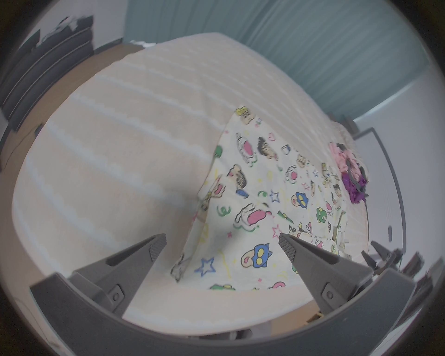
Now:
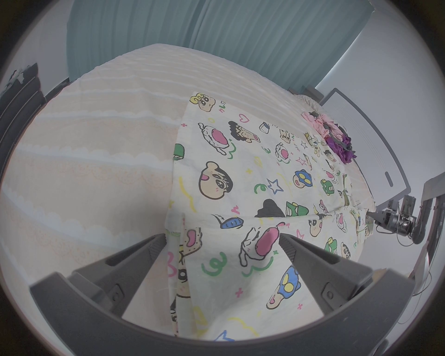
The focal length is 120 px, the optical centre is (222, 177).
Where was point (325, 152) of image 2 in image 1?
[335, 186]
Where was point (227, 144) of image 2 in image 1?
[251, 155]
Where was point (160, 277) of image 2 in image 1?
[185, 223]
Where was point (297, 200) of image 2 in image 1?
[288, 213]
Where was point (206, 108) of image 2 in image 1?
[245, 121]
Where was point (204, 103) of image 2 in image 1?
[245, 117]
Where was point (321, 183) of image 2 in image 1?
[316, 210]
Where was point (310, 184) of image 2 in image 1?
[304, 206]
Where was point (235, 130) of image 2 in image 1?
[261, 146]
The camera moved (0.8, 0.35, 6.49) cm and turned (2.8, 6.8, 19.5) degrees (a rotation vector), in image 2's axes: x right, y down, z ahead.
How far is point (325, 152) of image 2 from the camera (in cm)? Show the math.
In image 1: (335, 186)
Lens distortion: too large to triangulate
Depth by eye ≈ 37.5 cm
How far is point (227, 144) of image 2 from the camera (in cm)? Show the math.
In image 1: (251, 155)
Lens distortion: small
With the camera's turn undone = (251, 155) rotated by (-2.8, -6.8, -19.5) degrees = (229, 155)
Disparity in y = 155 − 144 = 11 px
Pixels from centre = 155 − 177 = -22 px
Depth = (focal length × move down − pixels from centre × move ahead) ÷ disparity = (120 × 0.35 − (-22) × 6.49) ÷ 11 = (42 − (-142.78)) ÷ 11 = 184.78 ÷ 11 = 16.8 cm
